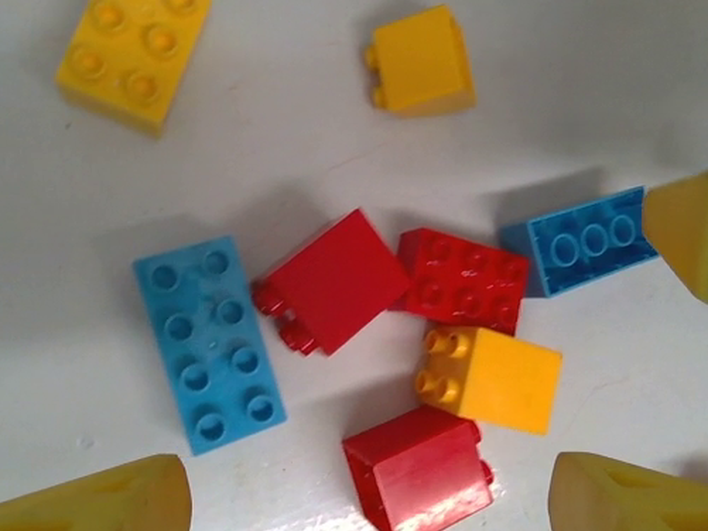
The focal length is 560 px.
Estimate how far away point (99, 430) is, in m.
0.178
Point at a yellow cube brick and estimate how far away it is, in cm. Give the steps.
Location: (491, 377)
Opposite edges: (423, 361), (554, 392)
Apparent size = sqrt((554 - 423)^2 + (392 - 361)^2) = 135 px
True size: about 4.9 cm
Distance from the camera = focal length * true size / apparent size = 560 * 4.9 / 135 = 20.3 cm
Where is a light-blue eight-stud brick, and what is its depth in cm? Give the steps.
Location: (211, 345)
Opposite edges: (181, 247), (241, 438)
Apparent size = sqrt((241 - 181)^2 + (438 - 247)^2) = 200 px
True size: about 6.3 cm
Distance from the camera = focal length * true size / apparent size = 560 * 6.3 / 200 = 17.6 cm
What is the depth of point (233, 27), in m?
0.201
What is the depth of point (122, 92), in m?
0.168
